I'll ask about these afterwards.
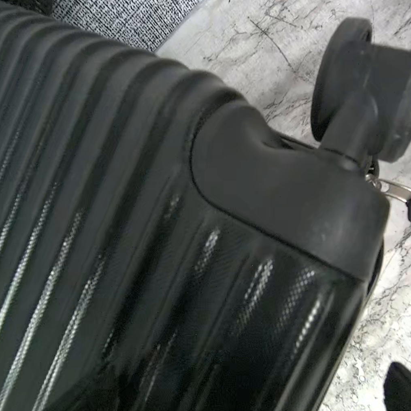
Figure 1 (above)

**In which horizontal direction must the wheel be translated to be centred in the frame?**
Left

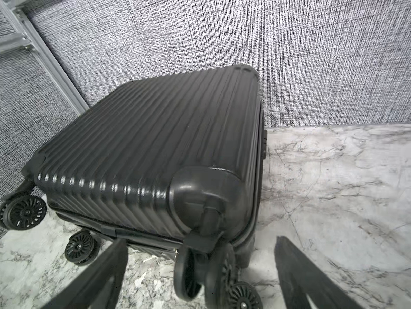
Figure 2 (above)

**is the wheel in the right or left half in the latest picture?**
Left

